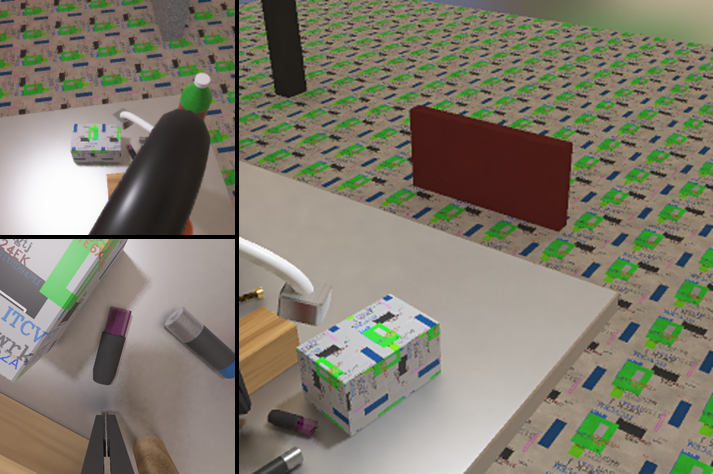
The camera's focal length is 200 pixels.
Between the battery located at (205,343) and pixel (214,427), the one closer to the camera is the battery located at (205,343).
Of pixel (202,399) and pixel (142,285), the camera is closer to pixel (142,285).
The vector from the plug located at (111,346) to the battery located at (205,343) has a length of 2.0 inches.
The z-distance from the camera to the plug located at (111,346) is 4.4 inches.
The depth at pixel (87,324) is 4.7 inches.
Between pixel (85,383) and pixel (202,399), the distance is 3.1 inches.
